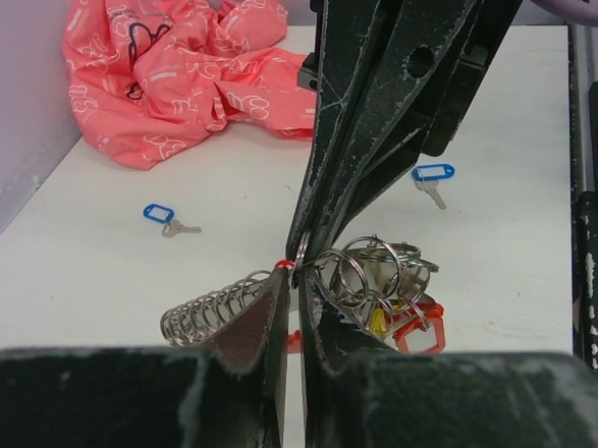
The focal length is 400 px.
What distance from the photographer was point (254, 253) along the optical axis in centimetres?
45.6

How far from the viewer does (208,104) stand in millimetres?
558

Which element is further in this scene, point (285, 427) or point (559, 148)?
point (559, 148)

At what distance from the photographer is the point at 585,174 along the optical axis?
1.405ft

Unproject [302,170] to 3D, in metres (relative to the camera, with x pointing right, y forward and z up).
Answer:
(0.004, 0.514, 0.069)

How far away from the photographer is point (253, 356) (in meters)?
0.072

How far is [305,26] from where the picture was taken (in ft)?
2.332

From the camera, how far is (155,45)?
601 millimetres

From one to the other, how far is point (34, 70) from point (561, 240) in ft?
2.398

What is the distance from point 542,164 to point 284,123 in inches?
12.19

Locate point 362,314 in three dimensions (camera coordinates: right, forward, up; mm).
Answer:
(26, 165, -37)

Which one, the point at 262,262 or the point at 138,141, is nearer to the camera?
the point at 262,262

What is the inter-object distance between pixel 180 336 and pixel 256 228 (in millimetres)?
279

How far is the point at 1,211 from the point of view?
0.569m

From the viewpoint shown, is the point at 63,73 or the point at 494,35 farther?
the point at 63,73

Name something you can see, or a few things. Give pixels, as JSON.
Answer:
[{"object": "wire coil", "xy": [216, 308]}]

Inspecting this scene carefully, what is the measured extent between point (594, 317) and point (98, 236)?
1.813 feet

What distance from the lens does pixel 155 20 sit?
26.27 inches
